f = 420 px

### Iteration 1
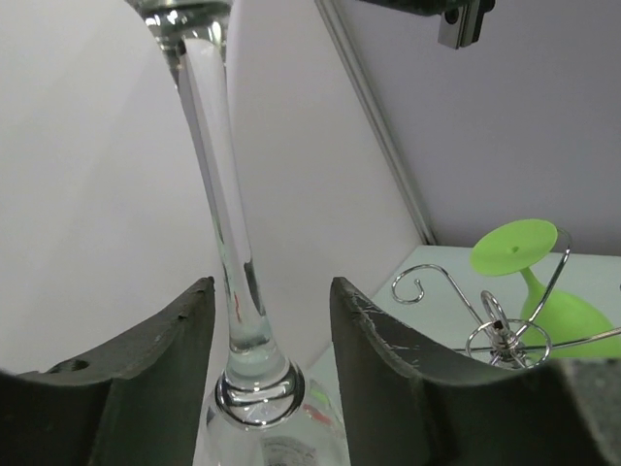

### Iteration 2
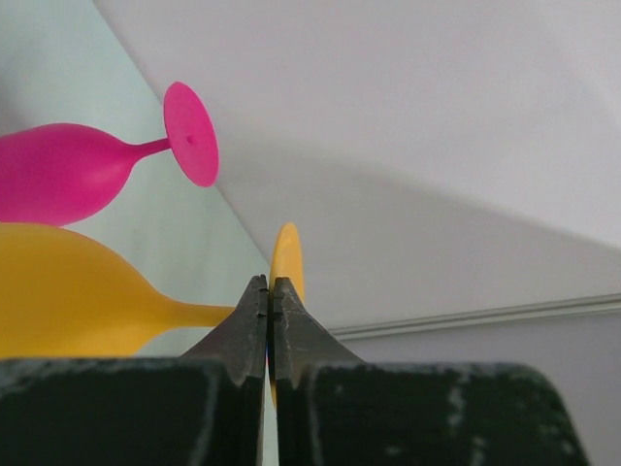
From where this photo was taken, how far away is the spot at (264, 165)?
Approx. 67.3cm.
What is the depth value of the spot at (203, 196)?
Approx. 64.5cm.
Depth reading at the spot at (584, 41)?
Approx. 51.9cm.
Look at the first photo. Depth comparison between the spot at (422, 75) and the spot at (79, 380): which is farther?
The spot at (422, 75).
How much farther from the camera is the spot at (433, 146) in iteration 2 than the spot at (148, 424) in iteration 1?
58.2cm.
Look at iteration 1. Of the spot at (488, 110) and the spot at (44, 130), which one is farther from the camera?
The spot at (488, 110).
